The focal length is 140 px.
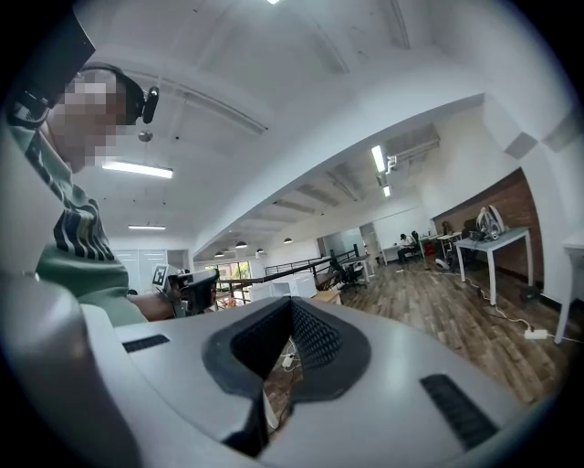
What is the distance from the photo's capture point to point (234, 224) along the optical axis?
2798 mm

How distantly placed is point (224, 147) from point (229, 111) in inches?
38.88

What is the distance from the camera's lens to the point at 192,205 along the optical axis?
427.0 cm

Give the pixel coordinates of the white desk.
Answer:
(495, 245)

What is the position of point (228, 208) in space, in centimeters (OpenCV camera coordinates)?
(-140.8, -49.8, 283.5)

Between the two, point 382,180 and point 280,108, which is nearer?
point 280,108

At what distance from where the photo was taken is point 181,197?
367.3cm

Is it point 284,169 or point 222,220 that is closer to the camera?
point 284,169

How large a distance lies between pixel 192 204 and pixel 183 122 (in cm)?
326.0

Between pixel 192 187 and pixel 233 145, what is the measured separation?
1.978 meters

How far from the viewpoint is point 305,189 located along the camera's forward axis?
4.968 metres

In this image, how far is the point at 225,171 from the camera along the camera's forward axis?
3.040m

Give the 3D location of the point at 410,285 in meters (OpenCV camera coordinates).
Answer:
(2.676, 1.233, 2.456)

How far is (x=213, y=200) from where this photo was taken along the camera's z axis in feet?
11.649

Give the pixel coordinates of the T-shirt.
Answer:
(83, 265)

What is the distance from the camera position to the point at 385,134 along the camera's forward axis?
3.408 feet

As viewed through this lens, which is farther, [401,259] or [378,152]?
[401,259]

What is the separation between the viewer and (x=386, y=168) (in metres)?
2.891

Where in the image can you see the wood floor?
(456, 311)

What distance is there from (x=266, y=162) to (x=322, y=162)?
40.32 inches
